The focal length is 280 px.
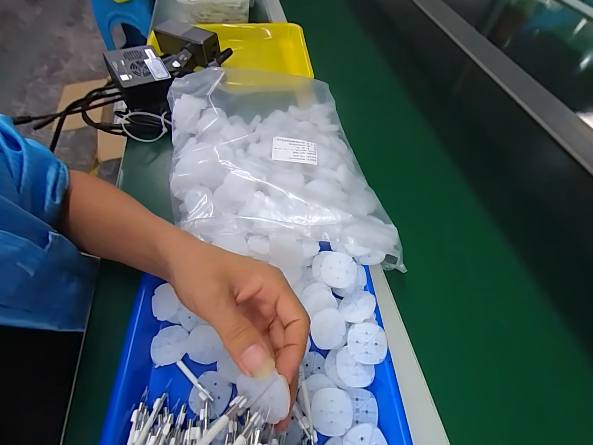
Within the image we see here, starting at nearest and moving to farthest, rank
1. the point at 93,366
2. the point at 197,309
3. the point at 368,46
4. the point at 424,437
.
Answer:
the point at 197,309
the point at 424,437
the point at 93,366
the point at 368,46

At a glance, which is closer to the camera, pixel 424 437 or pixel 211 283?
pixel 211 283

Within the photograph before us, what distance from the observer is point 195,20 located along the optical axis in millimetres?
687

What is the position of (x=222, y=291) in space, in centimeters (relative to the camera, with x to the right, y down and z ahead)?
(-5.0, 4.6, 18.8)

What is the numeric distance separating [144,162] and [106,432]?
36.7 centimetres

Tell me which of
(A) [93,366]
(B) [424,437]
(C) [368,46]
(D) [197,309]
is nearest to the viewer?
(D) [197,309]

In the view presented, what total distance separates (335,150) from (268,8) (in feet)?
2.05

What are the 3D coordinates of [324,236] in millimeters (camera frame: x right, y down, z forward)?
(27, 13, 262)

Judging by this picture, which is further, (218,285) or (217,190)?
(217,190)

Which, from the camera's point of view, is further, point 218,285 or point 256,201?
point 256,201

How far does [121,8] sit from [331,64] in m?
1.12

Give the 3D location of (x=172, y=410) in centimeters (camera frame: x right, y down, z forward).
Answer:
(-11.0, 16.7, 24.7)

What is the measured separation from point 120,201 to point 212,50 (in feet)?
1.42

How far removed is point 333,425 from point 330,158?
306mm

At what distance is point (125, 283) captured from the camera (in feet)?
1.04

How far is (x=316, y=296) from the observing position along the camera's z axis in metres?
0.27

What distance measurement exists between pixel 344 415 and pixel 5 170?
0.35m

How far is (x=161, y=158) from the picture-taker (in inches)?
18.28

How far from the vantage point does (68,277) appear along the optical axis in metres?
0.28

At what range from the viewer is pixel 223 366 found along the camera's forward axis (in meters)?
0.27

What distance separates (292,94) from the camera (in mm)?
500

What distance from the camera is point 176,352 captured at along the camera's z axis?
0.900 ft

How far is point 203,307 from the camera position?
0.607 feet
